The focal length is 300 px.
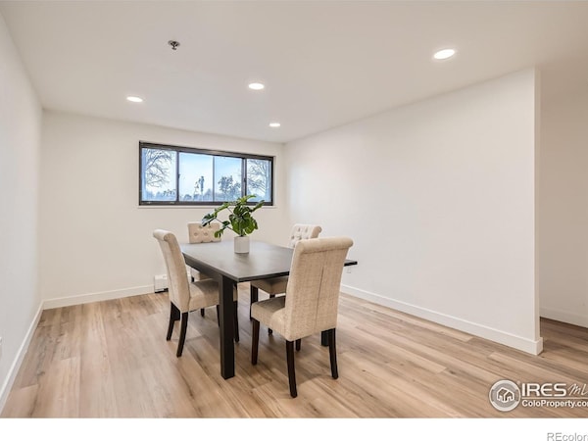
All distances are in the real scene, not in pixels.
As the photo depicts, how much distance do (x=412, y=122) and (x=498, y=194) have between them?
121 centimetres

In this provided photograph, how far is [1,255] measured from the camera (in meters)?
1.85

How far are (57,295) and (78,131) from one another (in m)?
2.00

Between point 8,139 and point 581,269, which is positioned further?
point 581,269

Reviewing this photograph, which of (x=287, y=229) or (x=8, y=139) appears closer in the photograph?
(x=8, y=139)

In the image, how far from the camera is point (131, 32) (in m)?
1.96

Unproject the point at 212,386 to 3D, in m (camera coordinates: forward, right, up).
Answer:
(2.02, -0.55, -1.11)

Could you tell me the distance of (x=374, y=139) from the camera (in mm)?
3780

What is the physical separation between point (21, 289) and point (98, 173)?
186 centimetres

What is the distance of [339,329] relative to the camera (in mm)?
2988

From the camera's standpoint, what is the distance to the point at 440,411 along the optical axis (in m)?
1.78

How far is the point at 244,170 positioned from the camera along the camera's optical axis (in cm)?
516

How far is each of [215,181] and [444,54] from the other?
11.8 ft

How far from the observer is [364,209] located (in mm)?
3945

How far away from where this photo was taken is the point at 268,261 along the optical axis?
2.49 meters

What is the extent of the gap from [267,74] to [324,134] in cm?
210

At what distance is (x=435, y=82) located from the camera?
2771 mm

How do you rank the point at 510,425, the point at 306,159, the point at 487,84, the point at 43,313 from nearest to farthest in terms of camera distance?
the point at 510,425
the point at 487,84
the point at 43,313
the point at 306,159

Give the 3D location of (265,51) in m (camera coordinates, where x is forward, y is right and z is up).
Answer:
(2.20, -0.21, 1.24)

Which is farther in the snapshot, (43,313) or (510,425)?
(43,313)

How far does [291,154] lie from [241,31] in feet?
11.1

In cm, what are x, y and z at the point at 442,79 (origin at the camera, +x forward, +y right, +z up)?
(271, 134, 127)

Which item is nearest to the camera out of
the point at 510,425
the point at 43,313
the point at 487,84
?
the point at 510,425
